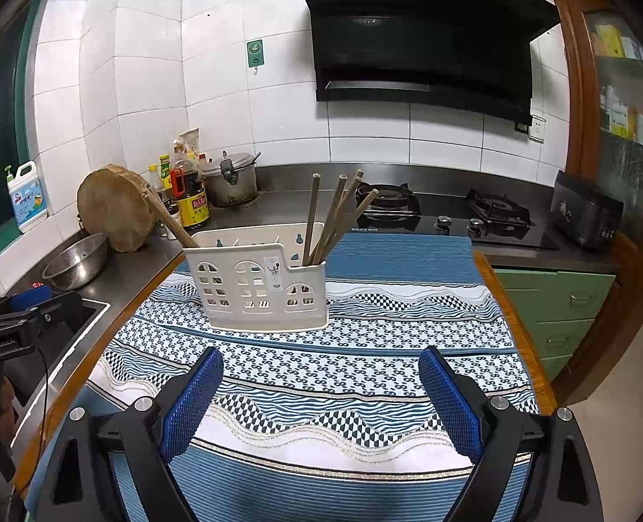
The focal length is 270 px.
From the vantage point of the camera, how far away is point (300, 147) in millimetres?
1045

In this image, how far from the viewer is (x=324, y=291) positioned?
1.169 ft

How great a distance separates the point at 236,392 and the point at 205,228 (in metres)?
0.66

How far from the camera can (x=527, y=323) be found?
2.212 ft

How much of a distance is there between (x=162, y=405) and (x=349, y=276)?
45.0cm

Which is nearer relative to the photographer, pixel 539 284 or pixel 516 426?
pixel 516 426

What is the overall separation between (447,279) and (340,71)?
84.0 cm

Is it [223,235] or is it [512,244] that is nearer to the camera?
[223,235]

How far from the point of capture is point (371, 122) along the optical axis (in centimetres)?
94.9

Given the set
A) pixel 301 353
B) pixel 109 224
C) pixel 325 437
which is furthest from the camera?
pixel 109 224

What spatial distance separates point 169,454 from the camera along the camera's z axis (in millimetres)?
51

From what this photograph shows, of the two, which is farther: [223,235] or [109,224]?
[109,224]

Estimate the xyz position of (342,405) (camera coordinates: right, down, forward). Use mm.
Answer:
(25, 166, 273)

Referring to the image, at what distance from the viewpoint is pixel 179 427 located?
0.203 feet

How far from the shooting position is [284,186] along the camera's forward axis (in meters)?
1.12

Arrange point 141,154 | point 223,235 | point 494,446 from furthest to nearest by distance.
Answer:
point 141,154
point 223,235
point 494,446

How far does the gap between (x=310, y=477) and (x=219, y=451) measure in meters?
0.11

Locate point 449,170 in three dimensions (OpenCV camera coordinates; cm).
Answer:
(52.8, -38.2, 96.4)

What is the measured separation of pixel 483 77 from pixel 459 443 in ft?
3.80

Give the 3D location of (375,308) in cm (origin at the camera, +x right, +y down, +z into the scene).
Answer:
(8.7, 7.6, 41.2)

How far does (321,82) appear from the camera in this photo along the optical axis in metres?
0.84

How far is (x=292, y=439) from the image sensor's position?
0.783 feet

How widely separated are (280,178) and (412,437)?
106.8cm
